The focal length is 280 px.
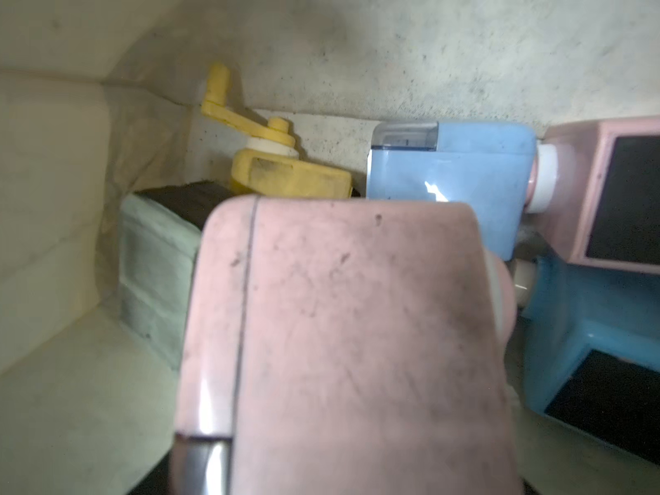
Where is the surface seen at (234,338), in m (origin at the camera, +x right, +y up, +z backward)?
(-0.020, -0.018, -0.058)

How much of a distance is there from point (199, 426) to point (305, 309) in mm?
29

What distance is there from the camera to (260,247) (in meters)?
0.06

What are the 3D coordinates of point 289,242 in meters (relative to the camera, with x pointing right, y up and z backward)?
(-0.009, 0.001, -0.064)

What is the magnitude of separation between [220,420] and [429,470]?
1.59 inches

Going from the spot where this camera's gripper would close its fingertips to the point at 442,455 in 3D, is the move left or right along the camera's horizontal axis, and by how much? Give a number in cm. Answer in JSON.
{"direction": "right", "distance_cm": 1.8}

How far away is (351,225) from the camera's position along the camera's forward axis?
6.5cm

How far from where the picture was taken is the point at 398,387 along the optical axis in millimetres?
54

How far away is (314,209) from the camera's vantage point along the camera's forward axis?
6.7 centimetres

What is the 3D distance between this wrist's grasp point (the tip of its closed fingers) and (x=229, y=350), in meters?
0.05

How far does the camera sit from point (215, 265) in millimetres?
63

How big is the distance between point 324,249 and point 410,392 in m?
0.03

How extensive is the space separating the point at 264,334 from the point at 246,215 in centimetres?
2.6

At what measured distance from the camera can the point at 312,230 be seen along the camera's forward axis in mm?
65

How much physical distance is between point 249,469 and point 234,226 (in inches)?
1.81

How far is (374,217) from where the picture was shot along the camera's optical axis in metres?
0.07

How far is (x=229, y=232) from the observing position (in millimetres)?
66

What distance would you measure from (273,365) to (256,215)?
0.03 m

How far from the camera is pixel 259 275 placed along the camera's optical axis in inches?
2.45

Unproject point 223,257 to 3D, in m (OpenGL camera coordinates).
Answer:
(-0.024, -0.002, -0.063)

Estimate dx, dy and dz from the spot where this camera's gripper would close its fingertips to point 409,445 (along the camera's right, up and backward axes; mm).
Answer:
(12, 15, 43)
